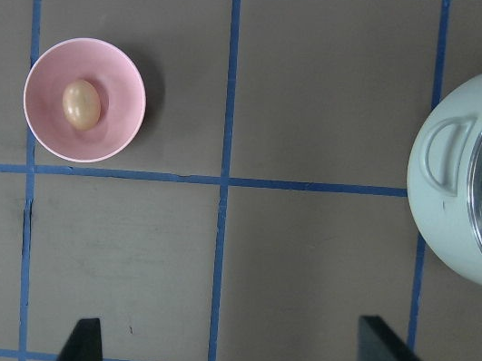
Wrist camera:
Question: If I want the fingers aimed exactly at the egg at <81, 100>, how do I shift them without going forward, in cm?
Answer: 14.1 left; 11.0 up

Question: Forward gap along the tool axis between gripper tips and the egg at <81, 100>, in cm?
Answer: 33.2

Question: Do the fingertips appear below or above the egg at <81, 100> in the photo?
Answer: below

